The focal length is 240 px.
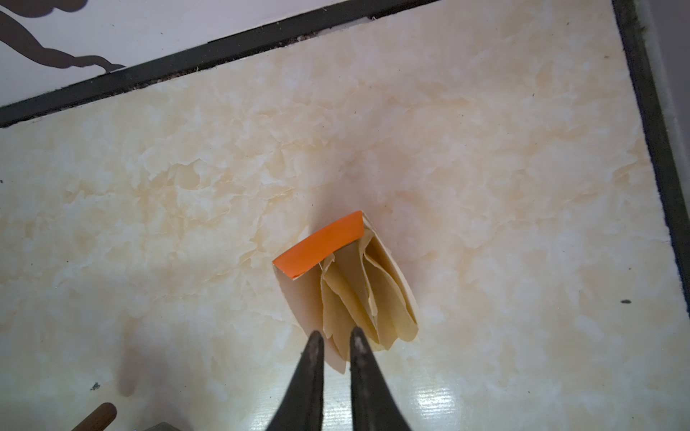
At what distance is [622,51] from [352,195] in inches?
10.44

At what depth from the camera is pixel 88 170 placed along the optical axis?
27.1 cm

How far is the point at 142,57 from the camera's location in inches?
11.06

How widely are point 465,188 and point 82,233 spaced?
40.9cm

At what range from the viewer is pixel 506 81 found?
22.3 centimetres

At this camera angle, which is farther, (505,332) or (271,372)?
(271,372)

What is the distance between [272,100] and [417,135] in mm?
149

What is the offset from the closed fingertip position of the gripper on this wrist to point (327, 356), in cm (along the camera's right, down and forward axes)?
(-0.3, 2.9, 4.2)

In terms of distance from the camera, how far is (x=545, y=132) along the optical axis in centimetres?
21.8

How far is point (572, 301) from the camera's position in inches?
8.33

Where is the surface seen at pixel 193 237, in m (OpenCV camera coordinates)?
(-0.149, 0.032, 0.255)

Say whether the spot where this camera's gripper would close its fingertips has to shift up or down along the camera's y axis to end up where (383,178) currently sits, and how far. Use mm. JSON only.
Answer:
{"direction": "up", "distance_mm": 74}

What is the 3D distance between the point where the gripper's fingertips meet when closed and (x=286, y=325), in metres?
0.17

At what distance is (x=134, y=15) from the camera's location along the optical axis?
0.24 meters

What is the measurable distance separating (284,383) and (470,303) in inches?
7.59

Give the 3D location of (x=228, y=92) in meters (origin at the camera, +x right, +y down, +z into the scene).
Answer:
(-0.113, -0.110, 0.255)

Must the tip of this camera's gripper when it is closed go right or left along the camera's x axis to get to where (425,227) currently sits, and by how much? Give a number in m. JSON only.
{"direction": "right", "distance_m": 0.086}

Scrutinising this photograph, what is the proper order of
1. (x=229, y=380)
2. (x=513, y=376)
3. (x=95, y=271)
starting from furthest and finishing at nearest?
(x=95, y=271) > (x=229, y=380) > (x=513, y=376)

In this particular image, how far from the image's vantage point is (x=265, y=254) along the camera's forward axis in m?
0.24

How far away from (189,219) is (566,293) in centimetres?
36.4

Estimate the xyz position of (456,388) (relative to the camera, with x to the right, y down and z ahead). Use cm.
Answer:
(11.1, 15.7, 22.1)

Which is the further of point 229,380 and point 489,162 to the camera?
point 229,380

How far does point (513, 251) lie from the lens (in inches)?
8.59

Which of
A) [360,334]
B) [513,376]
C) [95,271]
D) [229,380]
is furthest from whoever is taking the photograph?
[95,271]

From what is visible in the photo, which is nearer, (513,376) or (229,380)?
(513,376)

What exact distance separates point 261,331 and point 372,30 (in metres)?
0.30

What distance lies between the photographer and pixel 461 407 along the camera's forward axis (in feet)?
0.72
